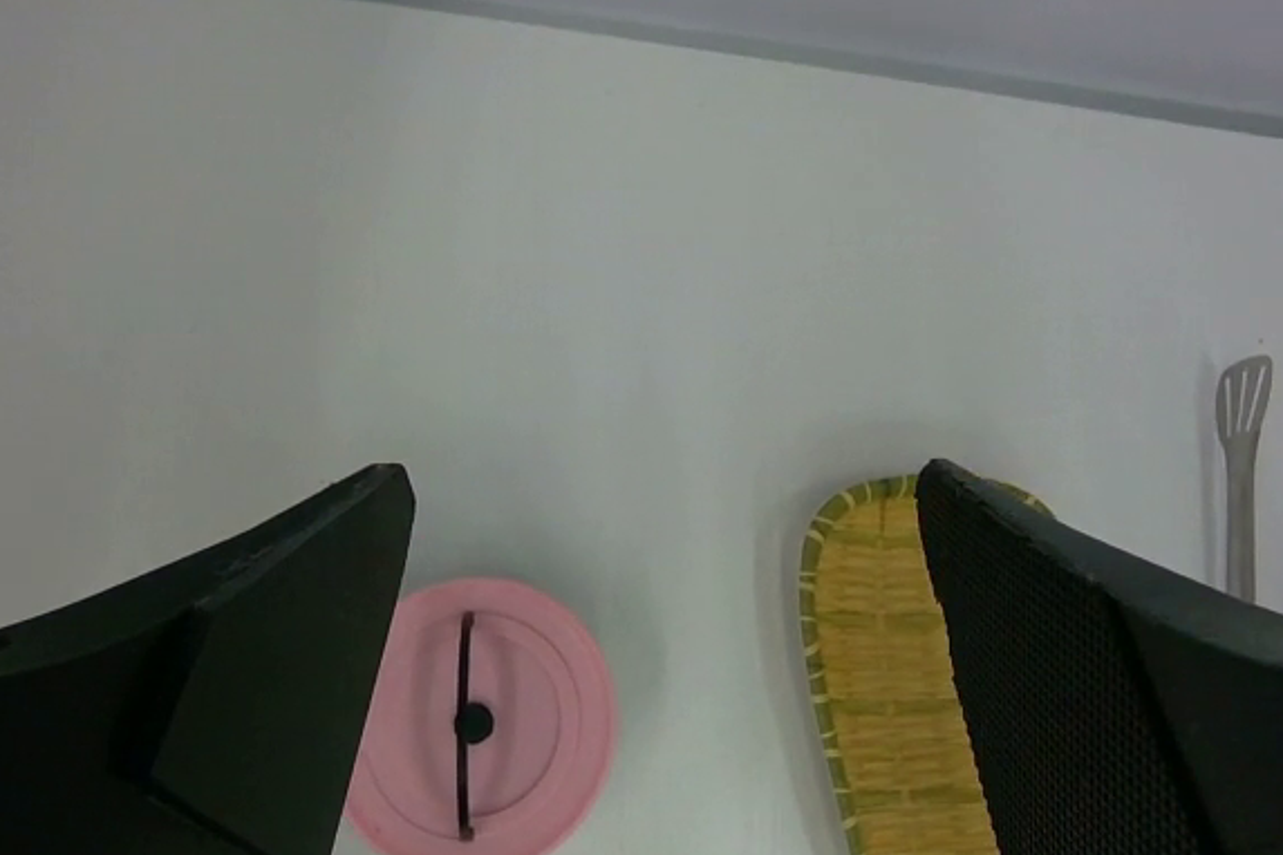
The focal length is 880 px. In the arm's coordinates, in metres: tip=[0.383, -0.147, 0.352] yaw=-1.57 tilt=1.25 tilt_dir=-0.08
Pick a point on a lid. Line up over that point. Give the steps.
Lid: pixel (489, 739)
Spot straight below the gripper: (540, 621)
Gap right in the image ≈ -0.020 m
Gap up in the image ≈ -0.049 m
Image right, in the arm's axes = (cos(yaw), sin(yaw)) = (cos(-1.57), sin(-1.57)) = (0.001, -1.000)
Image up, in the arm's axes = (-sin(yaw), cos(yaw)) = (1.000, 0.001)
Move = gap right × image right + gap up × image up = -0.020 × (0.001, -1.000) + (-0.049) × (1.000, 0.001) = (-0.049, 0.020) m
Goal = tip + move = (0.383, -0.147) + (-0.049, 0.020) = (0.334, -0.127) m
Distance to move = √((-0.049)² + 0.020²) = 0.053 m
Lined up before the move (within 0.02 m)? 0.053 ≥ 0.02, so no
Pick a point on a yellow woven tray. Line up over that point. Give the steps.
Yellow woven tray: pixel (872, 621)
Spot straight below the gripper: (540, 621)
Gap right in the image ≈ 0.186 m
Gap up in the image ≈ 0.009 m
Image right, in the arm's axes = (cos(yaw), sin(yaw)) = (cos(-1.57), sin(-1.57)) = (0.001, -1.000)
Image up, in the arm's axes = (-sin(yaw), cos(yaw)) = (1.000, 0.001)
Move = gap right × image right + gap up × image up = 0.186 × (0.001, -1.000) + 0.009 × (1.000, 0.001) = (0.009, -0.186) m
Goal = tip + move = (0.383, -0.147) + (0.009, -0.186) = (0.392, -0.333) m
Distance to move = √(0.009² + (-0.186)²) = 0.186 m
Lined up before the move (within 0.02 m)? 0.186 ≥ 0.02, so no
